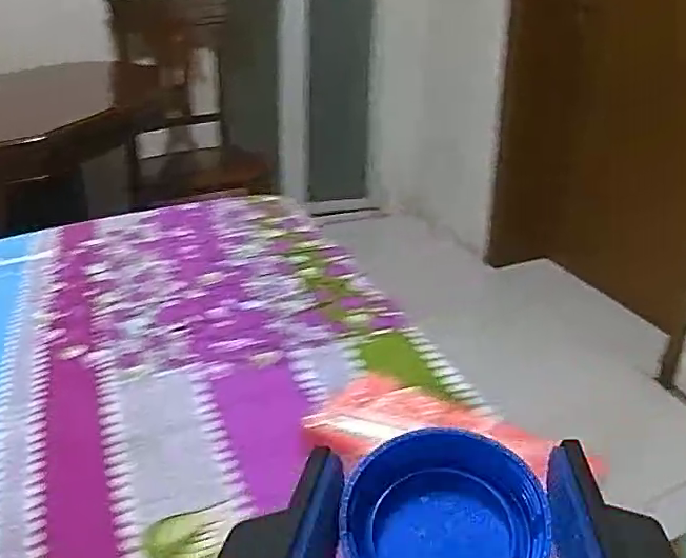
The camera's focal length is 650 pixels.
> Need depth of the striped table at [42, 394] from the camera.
Approximately 0.37 metres.
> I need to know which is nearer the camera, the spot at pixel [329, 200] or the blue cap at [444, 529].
It's the blue cap at [444, 529].
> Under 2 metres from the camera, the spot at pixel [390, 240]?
no
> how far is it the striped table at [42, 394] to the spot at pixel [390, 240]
That's roughly 2.14 metres.
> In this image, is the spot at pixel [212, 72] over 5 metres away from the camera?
no
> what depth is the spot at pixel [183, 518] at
0.28 metres from the camera.
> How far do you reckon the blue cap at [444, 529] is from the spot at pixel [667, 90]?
It's about 1.85 metres.
